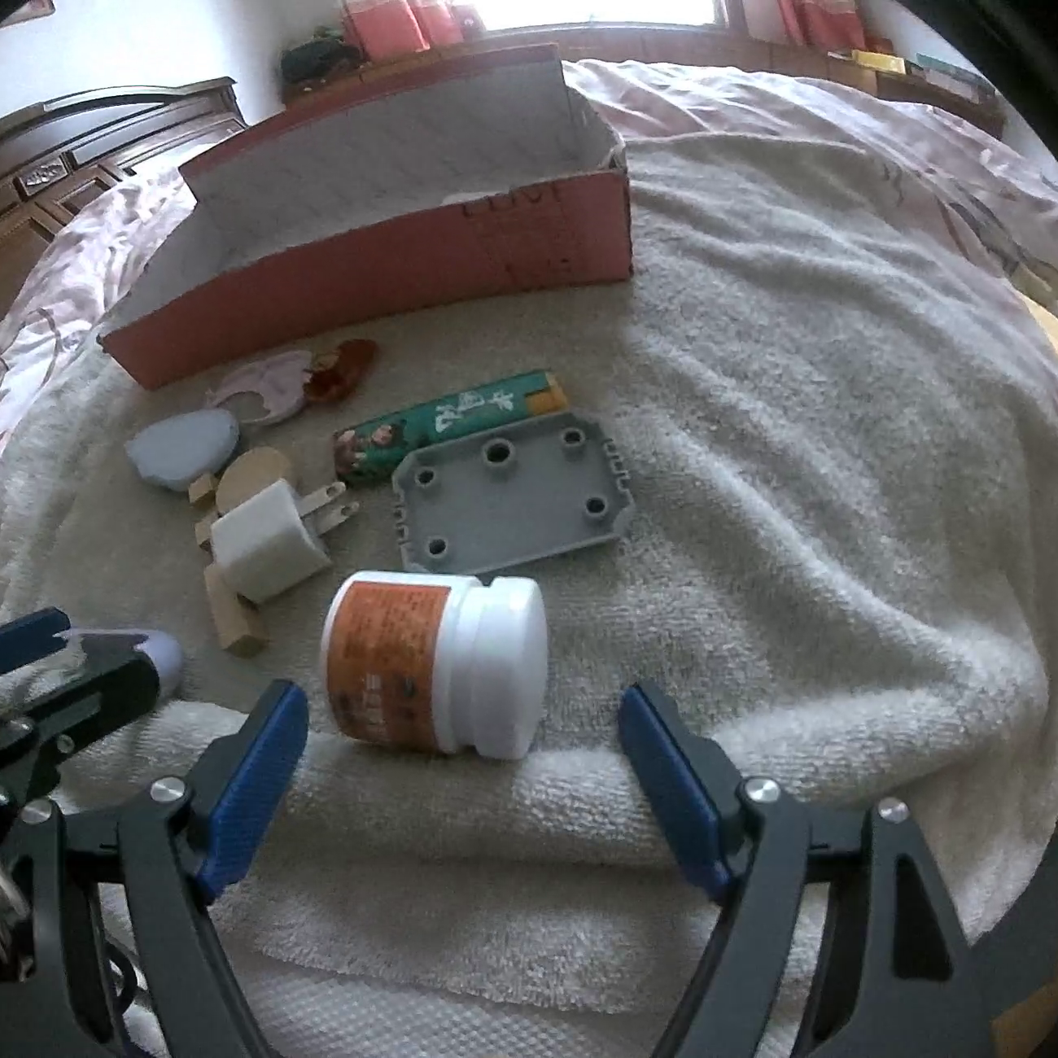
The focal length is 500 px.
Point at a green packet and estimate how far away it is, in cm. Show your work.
Position in the image: (370, 449)
Edges: (335, 464), (560, 387)
Size in the image = sqrt((560 - 335)**2 + (464 - 387)**2) = 238 px
Physical size ~ 7.7 cm
Distance from the camera = focal length * physical size / size in the image = 500 * 7.7 / 238 = 16.2 cm
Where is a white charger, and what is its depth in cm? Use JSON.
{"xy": [267, 545], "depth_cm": 13.5}
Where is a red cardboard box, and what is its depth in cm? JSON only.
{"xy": [456, 177], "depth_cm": 26.2}
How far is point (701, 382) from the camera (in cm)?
14.7
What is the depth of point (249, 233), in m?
0.300
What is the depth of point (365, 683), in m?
0.096
